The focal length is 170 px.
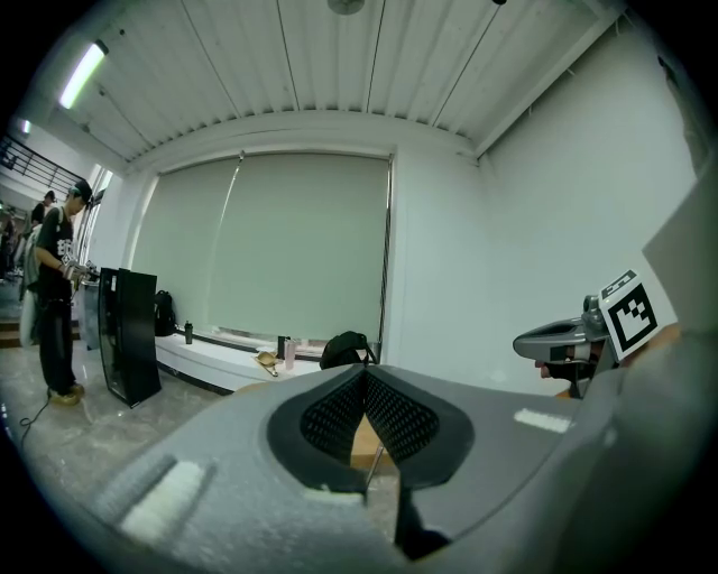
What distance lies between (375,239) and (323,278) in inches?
23.35

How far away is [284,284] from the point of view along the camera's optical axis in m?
1.434

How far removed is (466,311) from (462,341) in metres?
0.268

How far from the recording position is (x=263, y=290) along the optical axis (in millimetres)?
1411

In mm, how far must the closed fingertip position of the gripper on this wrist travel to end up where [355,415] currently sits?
37

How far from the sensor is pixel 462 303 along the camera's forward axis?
1.340 m

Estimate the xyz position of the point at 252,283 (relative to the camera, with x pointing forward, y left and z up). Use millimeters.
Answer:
(1405, 993, 10)

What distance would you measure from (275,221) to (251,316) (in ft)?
3.011

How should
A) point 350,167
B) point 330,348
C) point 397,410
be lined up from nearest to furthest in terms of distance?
point 397,410, point 330,348, point 350,167

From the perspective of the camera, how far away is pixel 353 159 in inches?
61.79

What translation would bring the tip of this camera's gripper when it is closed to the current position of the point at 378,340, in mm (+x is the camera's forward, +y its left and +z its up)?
(1384, -148, -457)

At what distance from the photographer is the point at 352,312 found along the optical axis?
58.41 inches

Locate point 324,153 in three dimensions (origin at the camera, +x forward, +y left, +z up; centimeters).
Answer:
(153.5, 39.2, 141.0)

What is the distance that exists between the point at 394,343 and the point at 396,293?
0.396m

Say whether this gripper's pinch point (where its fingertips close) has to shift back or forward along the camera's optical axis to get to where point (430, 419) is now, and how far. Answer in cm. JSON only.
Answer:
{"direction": "back", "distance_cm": 5.3}

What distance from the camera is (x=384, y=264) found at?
1.536m

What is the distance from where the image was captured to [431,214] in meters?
1.374

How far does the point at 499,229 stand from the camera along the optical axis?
1.328 metres

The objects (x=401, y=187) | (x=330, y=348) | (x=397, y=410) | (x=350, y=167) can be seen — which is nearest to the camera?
(x=397, y=410)

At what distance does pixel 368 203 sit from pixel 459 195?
2.971ft

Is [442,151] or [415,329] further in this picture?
[442,151]

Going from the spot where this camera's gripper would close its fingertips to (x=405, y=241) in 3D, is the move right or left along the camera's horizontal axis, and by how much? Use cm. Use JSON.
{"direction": "right", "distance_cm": 35.0}

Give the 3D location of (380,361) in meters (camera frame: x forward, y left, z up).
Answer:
(1.449, -0.176, -0.700)

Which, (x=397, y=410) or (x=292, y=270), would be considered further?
(x=292, y=270)

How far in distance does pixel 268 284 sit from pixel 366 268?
0.895 m

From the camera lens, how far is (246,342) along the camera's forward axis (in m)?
1.501

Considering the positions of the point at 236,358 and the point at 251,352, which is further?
the point at 251,352
